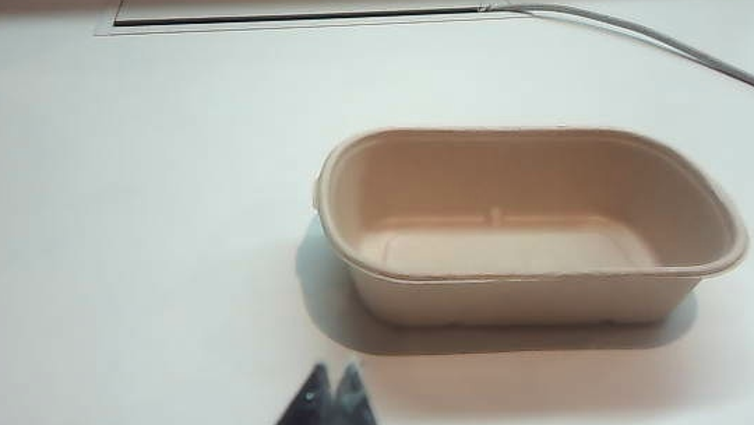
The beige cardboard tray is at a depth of 34.4 centimeters.
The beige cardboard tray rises 4.9 centimeters from the table.
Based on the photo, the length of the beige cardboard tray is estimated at 18.1 centimeters.
